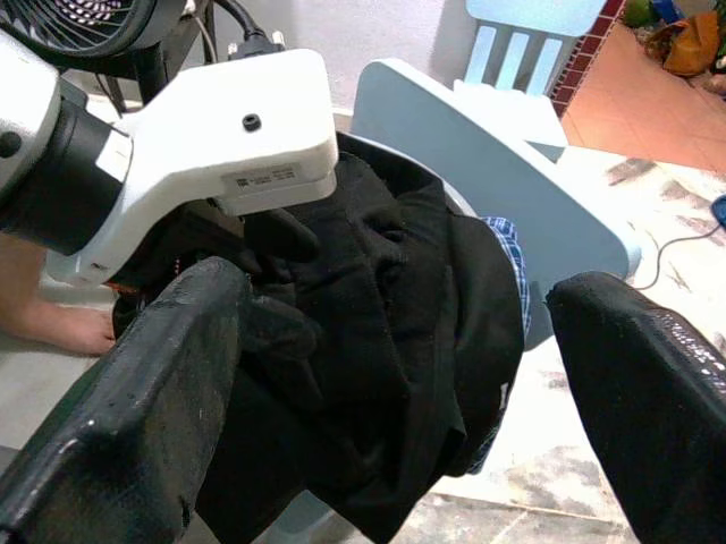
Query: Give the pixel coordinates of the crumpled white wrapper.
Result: I can't tell, because I don't see any crumpled white wrapper.
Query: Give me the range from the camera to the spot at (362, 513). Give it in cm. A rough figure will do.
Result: It's 28 centimetres away.
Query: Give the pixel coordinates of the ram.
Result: I can't find the ram in this picture.
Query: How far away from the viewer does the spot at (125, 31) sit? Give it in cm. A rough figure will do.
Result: That's 50 centimetres.
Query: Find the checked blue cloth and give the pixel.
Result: (513, 261)
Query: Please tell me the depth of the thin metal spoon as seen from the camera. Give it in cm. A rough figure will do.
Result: I can't find the thin metal spoon in this picture.
